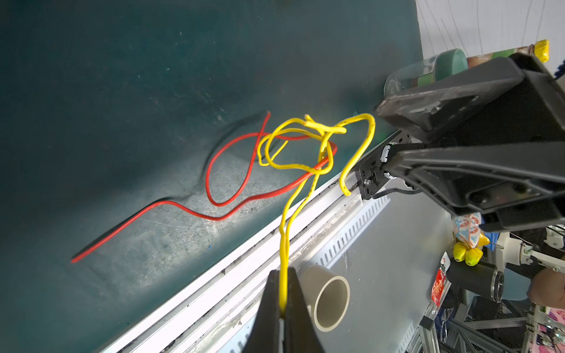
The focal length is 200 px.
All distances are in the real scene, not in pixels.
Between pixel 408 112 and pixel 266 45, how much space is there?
0.194 metres

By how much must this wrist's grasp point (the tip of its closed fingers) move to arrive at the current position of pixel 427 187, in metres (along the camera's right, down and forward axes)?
(0.099, -0.040, 0.036)

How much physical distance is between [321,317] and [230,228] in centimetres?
17.4

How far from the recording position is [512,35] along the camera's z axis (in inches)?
16.26

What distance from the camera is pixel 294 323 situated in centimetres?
6.4

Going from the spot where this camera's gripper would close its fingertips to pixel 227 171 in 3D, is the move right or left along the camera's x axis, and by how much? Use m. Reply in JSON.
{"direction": "left", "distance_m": 0.060}

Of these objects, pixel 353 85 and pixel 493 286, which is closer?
pixel 353 85

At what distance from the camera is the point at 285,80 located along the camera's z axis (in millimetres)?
272

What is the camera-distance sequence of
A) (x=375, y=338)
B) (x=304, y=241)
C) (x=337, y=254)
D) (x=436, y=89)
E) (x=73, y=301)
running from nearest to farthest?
(x=436, y=89), (x=73, y=301), (x=304, y=241), (x=337, y=254), (x=375, y=338)

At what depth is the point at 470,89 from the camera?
123mm

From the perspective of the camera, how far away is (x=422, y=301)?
0.553m

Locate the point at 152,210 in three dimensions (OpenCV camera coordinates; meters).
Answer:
(-0.124, 0.037, 0.195)

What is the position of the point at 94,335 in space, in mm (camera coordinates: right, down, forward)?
(-164, 138, 176)

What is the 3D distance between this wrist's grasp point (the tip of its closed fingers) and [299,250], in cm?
21.5

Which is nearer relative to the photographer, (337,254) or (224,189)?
(224,189)

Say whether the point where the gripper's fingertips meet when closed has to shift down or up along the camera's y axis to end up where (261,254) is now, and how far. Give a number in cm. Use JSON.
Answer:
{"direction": "down", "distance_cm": 5.5}

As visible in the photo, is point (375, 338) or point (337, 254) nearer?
point (337, 254)

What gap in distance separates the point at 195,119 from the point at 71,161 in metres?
0.106

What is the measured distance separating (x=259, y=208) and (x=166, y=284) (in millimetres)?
124

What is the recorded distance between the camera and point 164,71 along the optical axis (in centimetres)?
19.5

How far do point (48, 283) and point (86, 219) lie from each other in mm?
51

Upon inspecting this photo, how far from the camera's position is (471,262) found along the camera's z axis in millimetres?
594

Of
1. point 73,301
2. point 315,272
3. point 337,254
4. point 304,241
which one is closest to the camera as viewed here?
point 73,301

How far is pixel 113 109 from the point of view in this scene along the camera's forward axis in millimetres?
175

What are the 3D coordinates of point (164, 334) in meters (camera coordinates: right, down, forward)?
(-0.119, 0.160, 0.206)

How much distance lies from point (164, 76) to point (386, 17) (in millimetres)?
435

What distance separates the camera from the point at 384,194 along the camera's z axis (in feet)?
1.307
